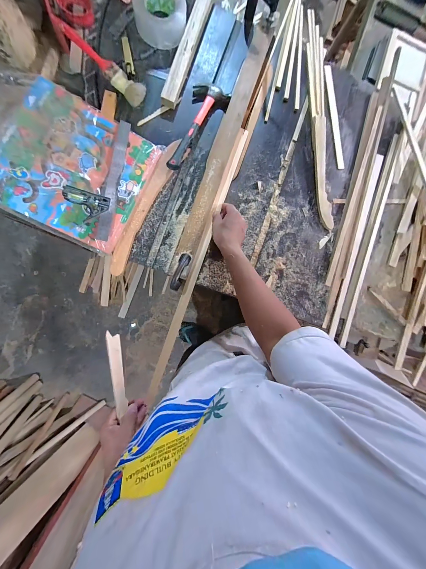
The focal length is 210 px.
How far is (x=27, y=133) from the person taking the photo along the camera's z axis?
1.546ft

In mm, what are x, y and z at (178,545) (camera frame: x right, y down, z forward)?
(-27, 200, 163)

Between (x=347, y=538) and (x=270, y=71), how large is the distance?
91.5 cm

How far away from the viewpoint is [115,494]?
0.242m

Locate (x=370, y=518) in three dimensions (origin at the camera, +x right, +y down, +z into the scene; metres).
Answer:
(0.106, 0.157, 0.143)

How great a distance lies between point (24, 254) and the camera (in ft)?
4.124

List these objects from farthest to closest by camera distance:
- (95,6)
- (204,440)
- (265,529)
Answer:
(95,6), (204,440), (265,529)

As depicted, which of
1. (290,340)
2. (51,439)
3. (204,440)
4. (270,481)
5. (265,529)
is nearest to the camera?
(265,529)

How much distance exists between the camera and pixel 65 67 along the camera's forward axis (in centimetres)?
53.7

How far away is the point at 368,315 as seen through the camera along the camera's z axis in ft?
2.107

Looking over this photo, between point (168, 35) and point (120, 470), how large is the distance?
0.943 m

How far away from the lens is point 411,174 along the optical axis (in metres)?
0.663

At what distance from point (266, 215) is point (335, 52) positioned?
4.644 feet

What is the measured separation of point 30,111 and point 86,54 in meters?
0.217

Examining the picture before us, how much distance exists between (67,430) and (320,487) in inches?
62.70

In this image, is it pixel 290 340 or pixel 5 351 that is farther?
pixel 5 351

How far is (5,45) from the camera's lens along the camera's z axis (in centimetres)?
44.3

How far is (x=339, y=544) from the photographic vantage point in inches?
5.38

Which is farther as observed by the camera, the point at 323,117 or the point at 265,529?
the point at 323,117

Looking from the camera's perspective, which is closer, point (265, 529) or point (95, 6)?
point (265, 529)

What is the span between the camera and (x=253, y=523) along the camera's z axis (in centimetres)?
15.4

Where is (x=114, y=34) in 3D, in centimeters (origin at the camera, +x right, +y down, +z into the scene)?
(-25.5, -64.8, 55.2)

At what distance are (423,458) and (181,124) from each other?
741 millimetres
